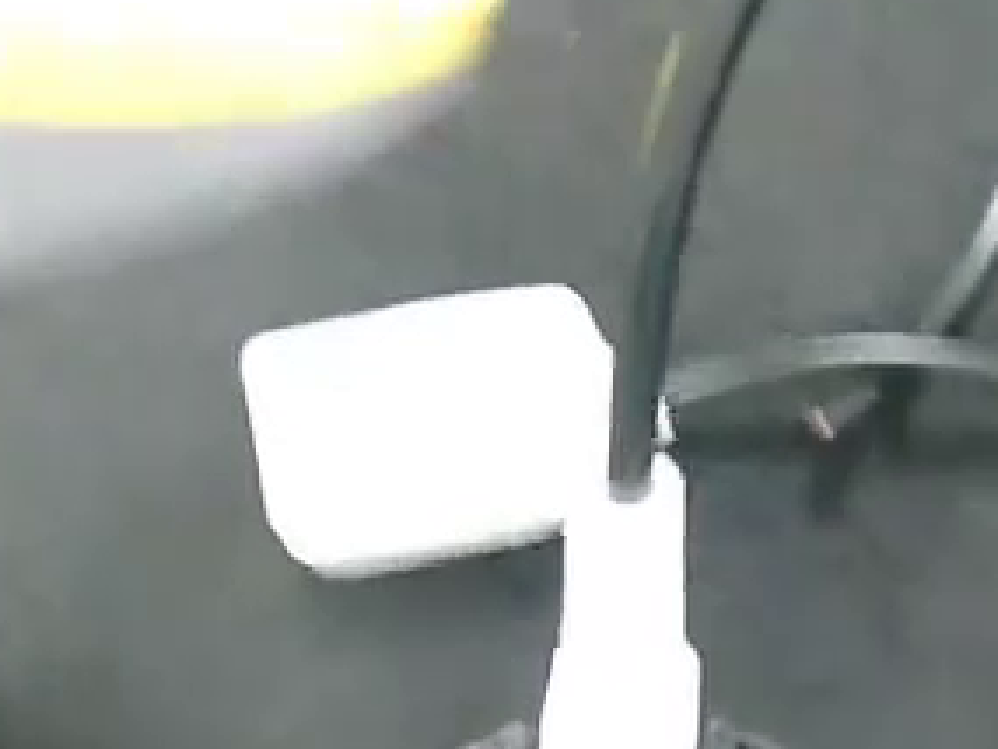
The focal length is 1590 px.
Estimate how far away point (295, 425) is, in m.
0.22
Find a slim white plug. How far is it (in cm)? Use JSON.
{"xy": [625, 694], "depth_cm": 13.0}
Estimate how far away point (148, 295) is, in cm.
24.6
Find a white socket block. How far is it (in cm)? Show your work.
Pixel: (428, 421)
Edges: (415, 303), (459, 555)
Span in pixels = sqrt((459 - 415)**2 + (555 - 303)**2) = 256 px
Actual span ~ 3.6 cm
Depth = focal length * actual span / span in pixels = 1590 * 3.6 / 256 = 22.4 cm
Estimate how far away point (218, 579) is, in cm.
24.0
